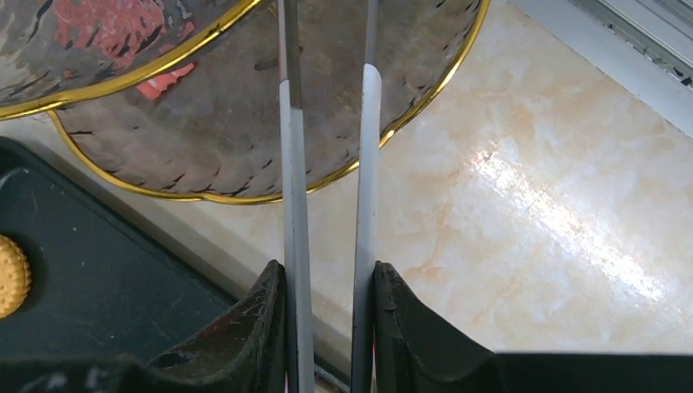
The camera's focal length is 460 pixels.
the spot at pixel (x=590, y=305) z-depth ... 20.8 centimeters
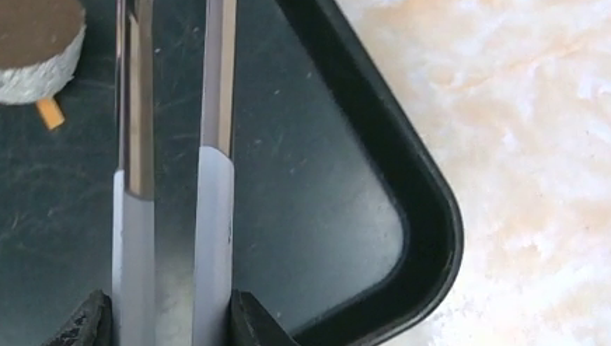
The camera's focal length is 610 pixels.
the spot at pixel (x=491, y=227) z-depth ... 25.8 centimeters
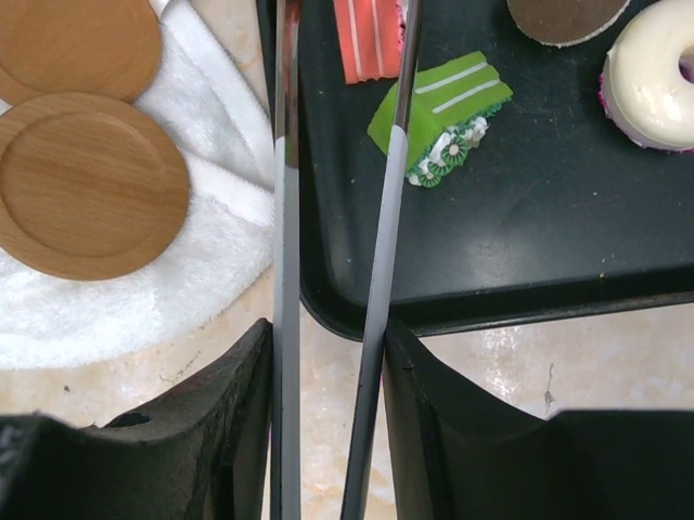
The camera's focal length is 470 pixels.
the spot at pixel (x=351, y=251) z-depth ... 24.8 centimeters
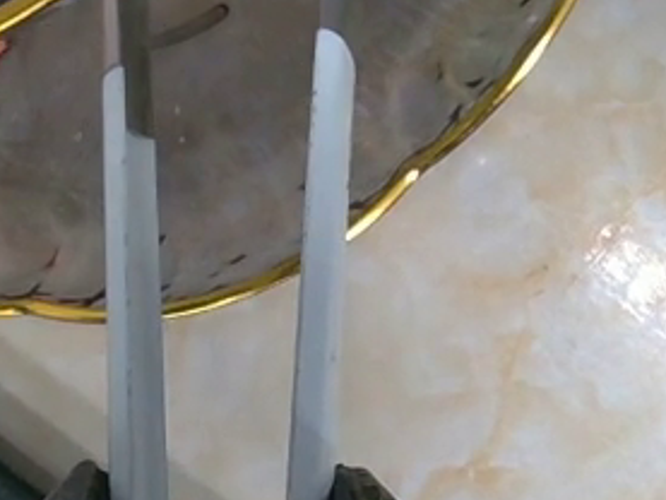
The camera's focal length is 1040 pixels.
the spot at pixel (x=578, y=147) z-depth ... 24.3 centimeters
